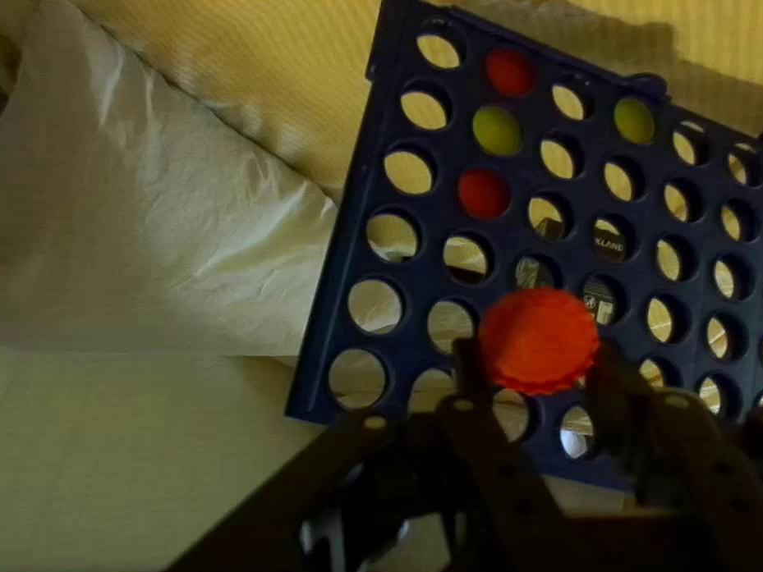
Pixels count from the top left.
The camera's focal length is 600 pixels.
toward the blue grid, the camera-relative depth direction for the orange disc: farther
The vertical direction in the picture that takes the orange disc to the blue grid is up.
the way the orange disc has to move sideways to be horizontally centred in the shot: left.
